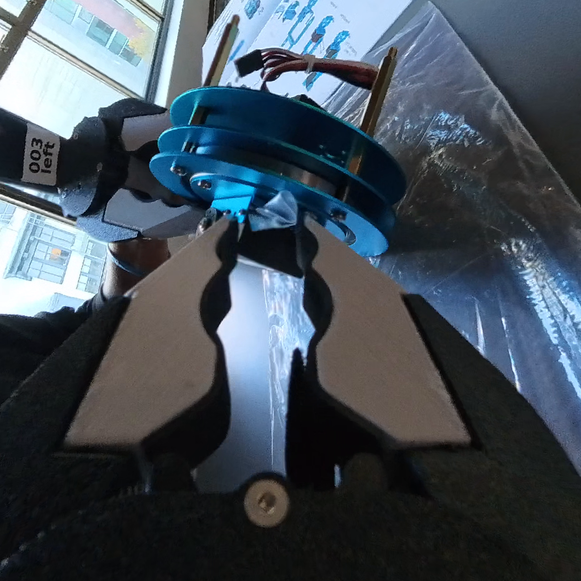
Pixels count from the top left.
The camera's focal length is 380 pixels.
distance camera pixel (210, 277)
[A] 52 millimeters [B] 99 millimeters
[B]
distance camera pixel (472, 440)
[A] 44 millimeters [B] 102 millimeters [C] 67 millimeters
[C]
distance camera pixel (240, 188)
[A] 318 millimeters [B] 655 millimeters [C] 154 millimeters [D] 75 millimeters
[C]
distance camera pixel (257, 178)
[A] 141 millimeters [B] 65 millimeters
[A]
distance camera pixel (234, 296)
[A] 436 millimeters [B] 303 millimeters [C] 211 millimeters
[B]
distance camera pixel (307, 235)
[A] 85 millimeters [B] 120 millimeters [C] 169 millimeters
[B]
